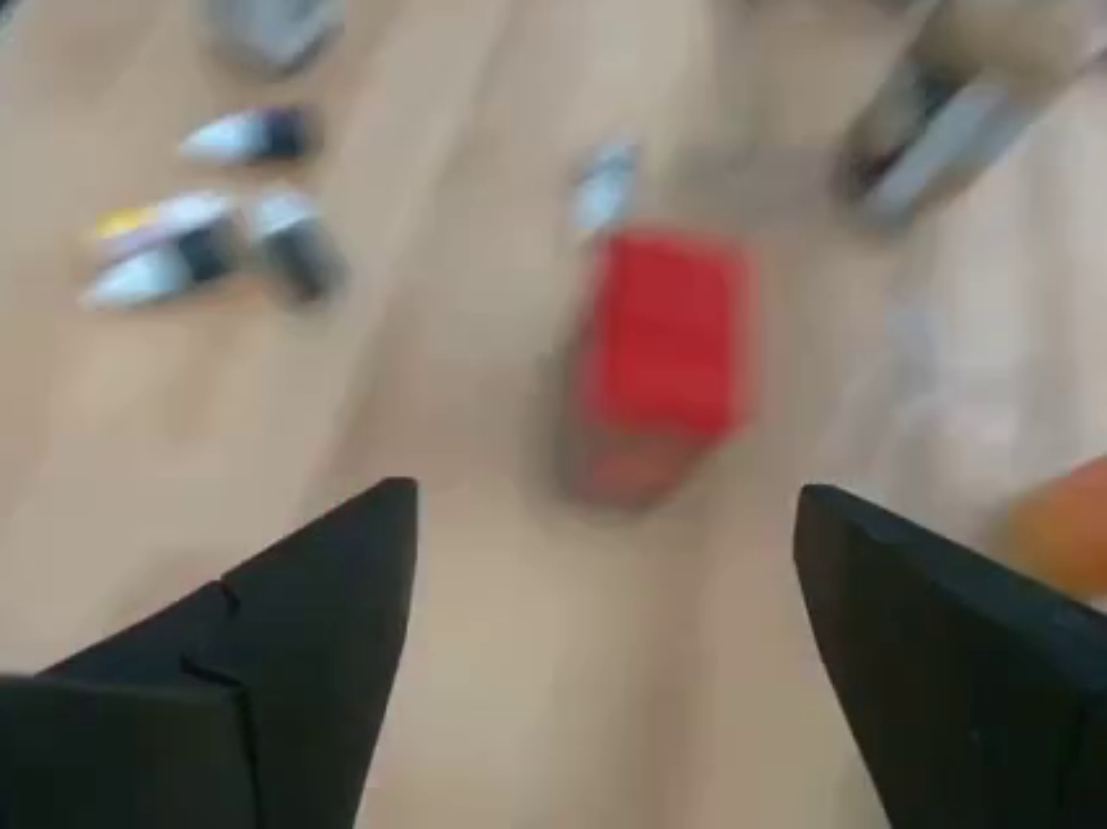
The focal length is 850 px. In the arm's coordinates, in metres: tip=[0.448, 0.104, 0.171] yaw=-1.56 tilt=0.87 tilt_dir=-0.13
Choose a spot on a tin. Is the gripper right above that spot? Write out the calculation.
Tin: at (664, 363)
Where the gripper would land: (483, 695)
Gap right in the picture ~ 0.040 m
Gap up in the picture ~ 0.079 m
Picture right, in the arm's axes = (cos(yaw), sin(yaw)) = (cos(-1.56), sin(-1.56)) = (0.011, -1.000)
Picture up, in the arm's axes = (-sin(yaw), cos(yaw)) = (1.000, 0.011)
Move = gap right * picture right + gap up * picture up = 0.040 * (0.011, -1.000) + 0.079 * (1.000, 0.011) = (0.079, -0.039) m
New position = tip + move = (0.448, 0.104) + (0.079, -0.039) = (0.527, 0.065) m
Length of the move = sqrt(0.079**2 + (-0.039)**2) = 0.088 m
Lined up (within 0.02 m)? 0.088 >= 0.02, so no
